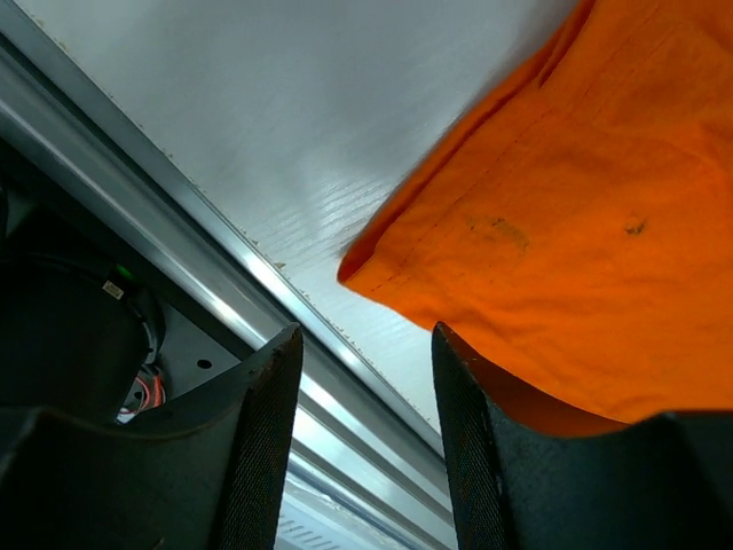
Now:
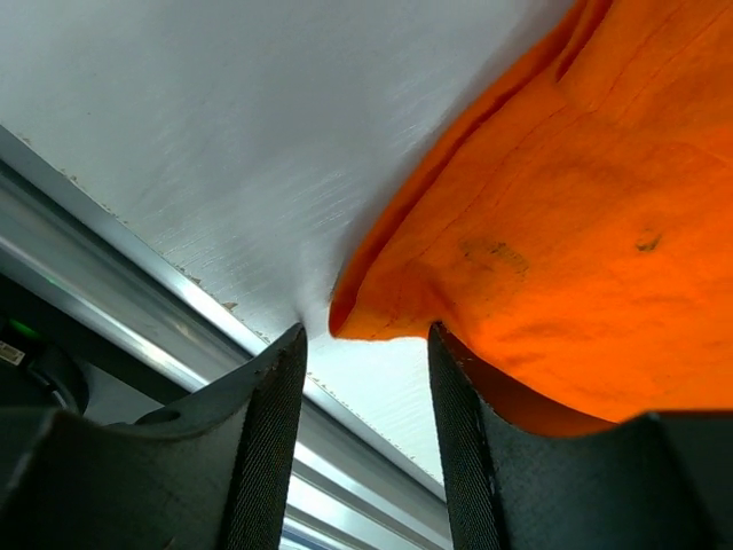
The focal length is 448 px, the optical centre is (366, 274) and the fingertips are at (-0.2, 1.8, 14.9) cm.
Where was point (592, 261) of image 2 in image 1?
[586, 242]
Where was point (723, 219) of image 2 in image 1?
[703, 209]
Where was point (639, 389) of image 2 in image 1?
[637, 366]
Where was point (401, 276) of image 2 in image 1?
[413, 241]
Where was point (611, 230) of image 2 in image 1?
[601, 214]
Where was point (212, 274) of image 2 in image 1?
[267, 237]
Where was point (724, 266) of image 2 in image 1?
[708, 252]
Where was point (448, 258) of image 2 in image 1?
[456, 229]
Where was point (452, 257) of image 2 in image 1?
[460, 228]
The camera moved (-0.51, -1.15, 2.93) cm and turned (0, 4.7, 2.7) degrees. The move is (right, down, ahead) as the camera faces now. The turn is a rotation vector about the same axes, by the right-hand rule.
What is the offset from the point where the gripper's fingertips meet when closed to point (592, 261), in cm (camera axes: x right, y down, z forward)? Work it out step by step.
In image 1: (586, 242)
Lens distortion: small
Corrected for the turn = (586, 242) rotated by (0, -4.7, -2.7) degrees = (540, 234)
Parallax in x = 540 - 592 = -52 px
Pixels from centre = 540 - 366 = 174 px
Depth = (focal length * move right - pixels from centre * move ahead) / parallax = (448 * (-0.51) - 174 * 2.93) / (-52) = (-228.48 - 509.82) / (-52) = -738.3 / (-52) = 14.2 cm
Right of the camera = (x - centre x) * depth / focal length = (592 - 366) * 14.2 / 448 = 7.2 cm
Down from the camera = (y - centre y) * depth / focal length = (261 - 274) * 14.2 / 448 = -0.4 cm
From the fingertips = (right, down, depth) - fingertips = (7.2, -0.4, 14.2) - (-0.2, 1.8, 14.9) = (7.4, -2.2, -0.7) cm
Would the fingertips close on that exact spot? no
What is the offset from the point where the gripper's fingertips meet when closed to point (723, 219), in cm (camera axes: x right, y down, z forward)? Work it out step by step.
In image 1: (703, 209)
Lens distortion: small
Corrected for the turn = (703, 209) rotated by (0, -4.7, -2.7) degrees = (646, 198)
Parallax in x = 646 - 723 = -77 px
Pixels from centre = 646 - 366 = 280 px
Depth = (focal length * move right - pixels from centre * move ahead) / parallax = (448 * (-0.51) - 280 * 2.93) / (-77) = (-228.48 - 820.4) / (-77) = -1048.88 / (-77) = 13.6 cm
Right of the camera ≈ 11.1 cm
Down from the camera ≈ -1.7 cm
From the fingertips = (right, down, depth) - fingertips = (11.1, -1.7, 13.6) - (-0.2, 1.8, 14.9) = (11.3, -3.5, -1.3) cm
Would the fingertips close on that exact spot? no
